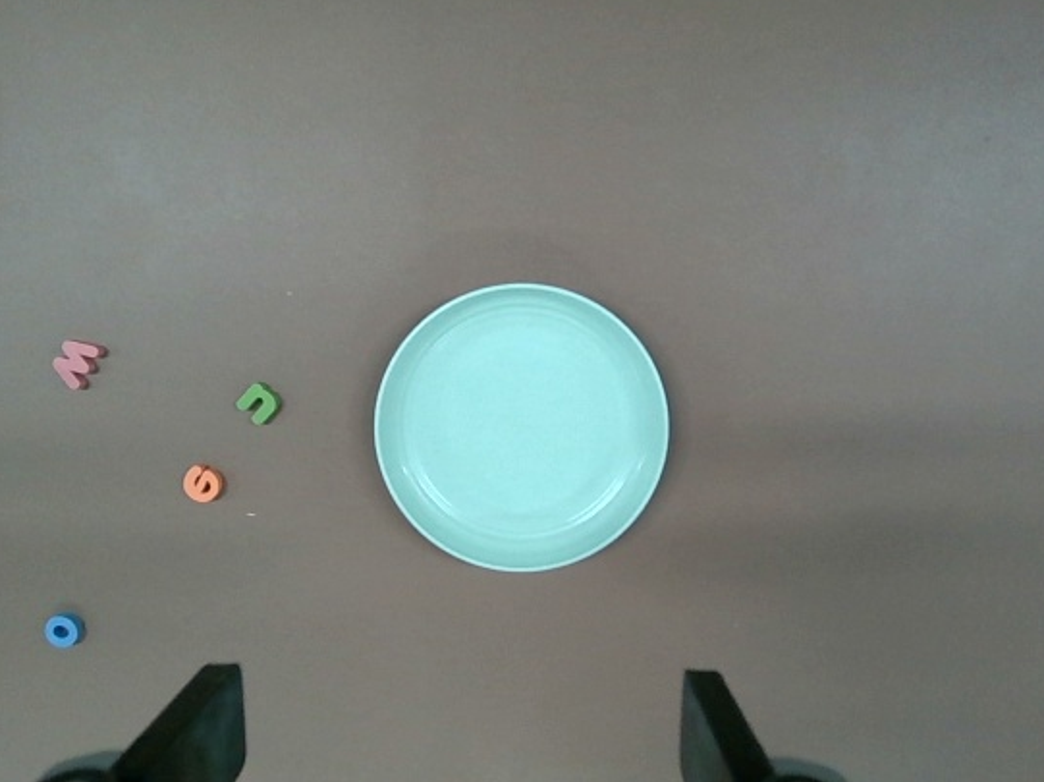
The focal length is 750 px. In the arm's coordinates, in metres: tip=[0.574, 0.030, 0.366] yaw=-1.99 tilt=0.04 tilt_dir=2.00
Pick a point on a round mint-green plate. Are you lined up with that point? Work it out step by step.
Round mint-green plate: pixel (520, 402)
Where the gripper would land: (512, 423)
Error right in the picture ≈ 0.006 m
Error up in the picture ≈ 0.015 m
Picture right, in the arm's axes = (cos(yaw), sin(yaw)) = (cos(-1.99), sin(-1.99)) = (-0.407, -0.913)
Picture up, in the arm's axes = (-sin(yaw), cos(yaw)) = (0.913, -0.407)
Move = error right × picture right + error up × picture up = 0.006 × (-0.407, -0.913) + 0.015 × (0.913, -0.407) = (0.011, -0.012) m
Goal = tip + move = (0.574, 0.030) + (0.011, -0.012) = (0.585, 0.018) m
Distance to move = √(0.011² + (-0.012)²) = 0.016 m
Lined up (within 0.02 m)? 0.016 < 0.02, so yes
